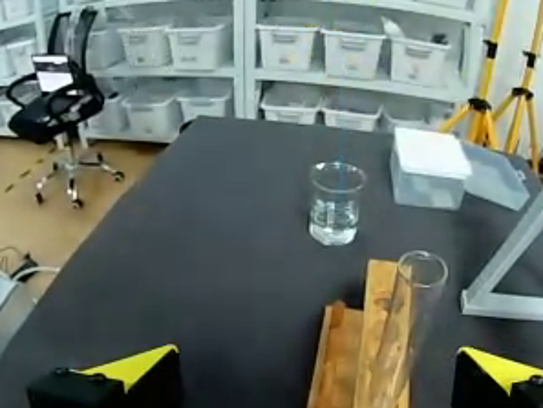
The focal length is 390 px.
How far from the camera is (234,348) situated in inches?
13.63

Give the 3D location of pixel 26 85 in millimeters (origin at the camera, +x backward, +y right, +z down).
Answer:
(-2168, -1699, -809)

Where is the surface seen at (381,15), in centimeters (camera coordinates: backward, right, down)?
(-185.3, 56.5, -102.7)

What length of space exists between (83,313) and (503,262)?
440 mm

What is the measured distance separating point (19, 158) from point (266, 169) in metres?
2.573

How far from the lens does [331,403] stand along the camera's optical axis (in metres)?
0.281

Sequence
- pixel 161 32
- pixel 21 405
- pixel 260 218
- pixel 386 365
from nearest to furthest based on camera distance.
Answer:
pixel 386 365 < pixel 21 405 < pixel 260 218 < pixel 161 32

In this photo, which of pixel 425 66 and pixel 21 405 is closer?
pixel 21 405

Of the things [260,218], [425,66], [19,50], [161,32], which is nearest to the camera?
[260,218]

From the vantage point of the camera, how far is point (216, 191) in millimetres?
565

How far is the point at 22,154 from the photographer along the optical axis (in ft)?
7.915

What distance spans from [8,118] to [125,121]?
123.7 centimetres

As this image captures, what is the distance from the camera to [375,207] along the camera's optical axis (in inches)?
20.76

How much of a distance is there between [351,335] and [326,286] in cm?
8.2

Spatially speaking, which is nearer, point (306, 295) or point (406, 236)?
point (306, 295)

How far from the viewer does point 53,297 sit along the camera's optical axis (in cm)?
39.2

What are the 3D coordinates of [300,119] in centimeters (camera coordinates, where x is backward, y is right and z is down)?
(-202.9, 15.1, -45.0)

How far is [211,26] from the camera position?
1829 mm

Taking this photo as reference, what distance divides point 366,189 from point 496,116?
5.143 ft

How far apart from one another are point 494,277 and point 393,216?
0.621ft

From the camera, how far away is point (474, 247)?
17.63 inches

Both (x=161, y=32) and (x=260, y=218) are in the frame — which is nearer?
(x=260, y=218)

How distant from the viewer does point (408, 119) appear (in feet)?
6.701
